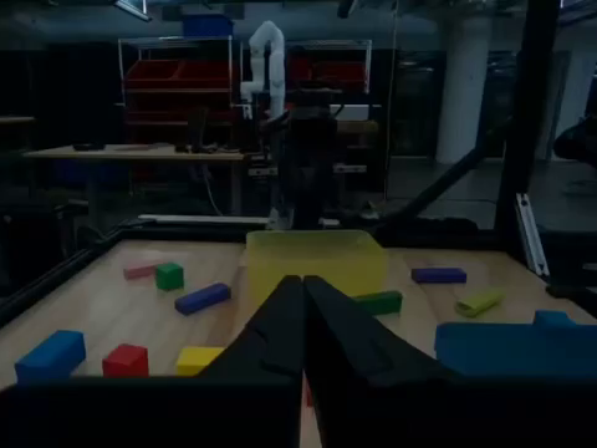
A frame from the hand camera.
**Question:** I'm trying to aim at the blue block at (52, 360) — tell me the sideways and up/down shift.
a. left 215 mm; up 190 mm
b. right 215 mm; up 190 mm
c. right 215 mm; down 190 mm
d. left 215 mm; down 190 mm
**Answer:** d.

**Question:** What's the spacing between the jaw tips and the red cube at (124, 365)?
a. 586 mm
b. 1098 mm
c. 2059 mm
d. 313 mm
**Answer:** d.

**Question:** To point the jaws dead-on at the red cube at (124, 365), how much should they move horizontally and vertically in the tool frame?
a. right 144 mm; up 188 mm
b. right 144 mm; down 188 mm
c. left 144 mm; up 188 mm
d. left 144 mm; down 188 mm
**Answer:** d.

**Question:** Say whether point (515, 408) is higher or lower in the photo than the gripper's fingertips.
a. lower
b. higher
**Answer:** a.

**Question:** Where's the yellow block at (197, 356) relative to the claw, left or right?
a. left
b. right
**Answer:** a.

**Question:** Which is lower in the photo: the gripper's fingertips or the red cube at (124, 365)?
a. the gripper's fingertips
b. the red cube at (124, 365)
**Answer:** b.

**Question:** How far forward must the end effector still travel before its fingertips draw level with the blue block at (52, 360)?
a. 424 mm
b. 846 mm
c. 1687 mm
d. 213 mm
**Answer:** d.

